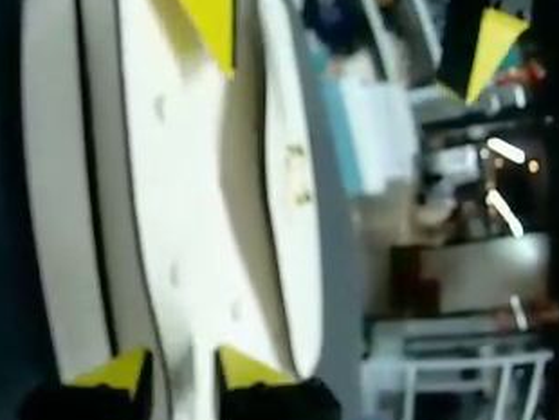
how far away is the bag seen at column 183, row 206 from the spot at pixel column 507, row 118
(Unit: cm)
282.3 cm
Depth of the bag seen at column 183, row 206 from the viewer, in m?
0.114 m
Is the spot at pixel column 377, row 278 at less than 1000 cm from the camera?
yes
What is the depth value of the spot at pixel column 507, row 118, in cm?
230.5 cm
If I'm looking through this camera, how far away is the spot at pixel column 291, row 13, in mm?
438 mm
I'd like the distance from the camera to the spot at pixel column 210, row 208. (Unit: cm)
12.6 cm
